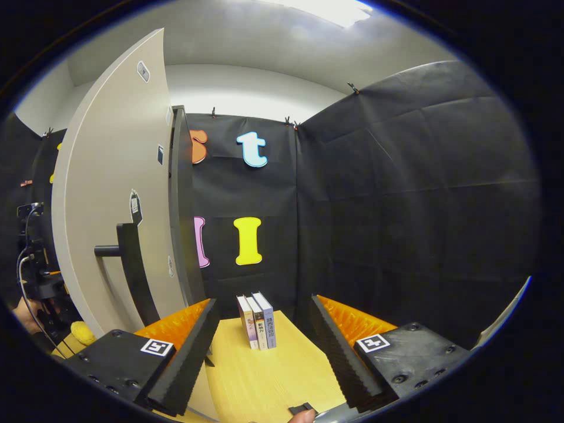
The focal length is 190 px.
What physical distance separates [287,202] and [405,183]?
0.79 meters

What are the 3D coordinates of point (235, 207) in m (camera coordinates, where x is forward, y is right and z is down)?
(1.113, -0.277, -0.027)

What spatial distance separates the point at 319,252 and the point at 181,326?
41.33 inches

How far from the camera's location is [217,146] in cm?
107.9

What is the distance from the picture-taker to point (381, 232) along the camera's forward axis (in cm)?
70.4

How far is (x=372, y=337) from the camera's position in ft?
0.21

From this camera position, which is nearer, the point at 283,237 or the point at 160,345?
the point at 160,345

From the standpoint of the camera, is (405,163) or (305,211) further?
(305,211)

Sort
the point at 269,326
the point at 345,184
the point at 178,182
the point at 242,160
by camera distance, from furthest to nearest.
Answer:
1. the point at 242,160
2. the point at 345,184
3. the point at 269,326
4. the point at 178,182

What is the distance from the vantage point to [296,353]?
20.59 inches

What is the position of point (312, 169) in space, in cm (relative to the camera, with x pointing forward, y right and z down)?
(116.5, 19.6, -30.1)

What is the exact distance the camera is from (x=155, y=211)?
0.29 meters

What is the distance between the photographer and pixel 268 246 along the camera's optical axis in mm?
1185

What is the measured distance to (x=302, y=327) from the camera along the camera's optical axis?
1143 millimetres

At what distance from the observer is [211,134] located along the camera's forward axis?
41.94 inches

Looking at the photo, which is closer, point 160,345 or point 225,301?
point 160,345

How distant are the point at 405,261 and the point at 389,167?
0.41 m

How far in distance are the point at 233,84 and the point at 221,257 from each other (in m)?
1.55

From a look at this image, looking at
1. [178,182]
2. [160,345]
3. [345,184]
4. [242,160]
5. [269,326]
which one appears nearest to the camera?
[160,345]

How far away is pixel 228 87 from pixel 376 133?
124.1cm

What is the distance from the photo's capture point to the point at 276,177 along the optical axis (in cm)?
124.8

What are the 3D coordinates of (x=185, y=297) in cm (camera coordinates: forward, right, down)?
(38.6, -23.9, 24.8)

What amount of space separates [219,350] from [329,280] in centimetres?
70.1
